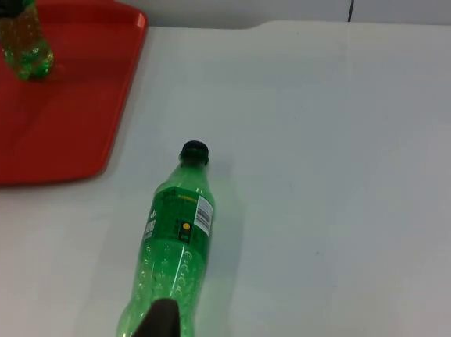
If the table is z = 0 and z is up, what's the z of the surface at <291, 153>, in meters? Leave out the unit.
0.000

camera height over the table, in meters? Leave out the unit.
0.389

